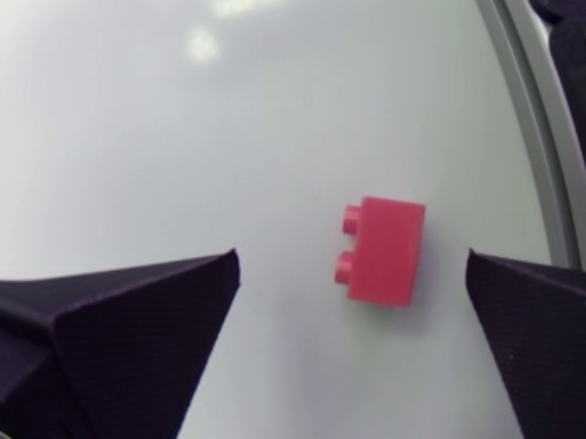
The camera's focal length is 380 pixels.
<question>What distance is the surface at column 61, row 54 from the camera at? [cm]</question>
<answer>17.1 cm</answer>
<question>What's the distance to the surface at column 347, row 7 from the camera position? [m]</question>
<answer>0.142 m</answer>
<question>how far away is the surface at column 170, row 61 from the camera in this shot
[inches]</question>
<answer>6.2 in</answer>
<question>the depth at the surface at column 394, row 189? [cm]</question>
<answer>13.9 cm</answer>
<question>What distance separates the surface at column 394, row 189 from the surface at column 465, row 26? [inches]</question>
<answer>3.0 in</answer>
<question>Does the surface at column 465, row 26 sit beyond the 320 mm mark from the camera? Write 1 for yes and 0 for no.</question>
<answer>0</answer>
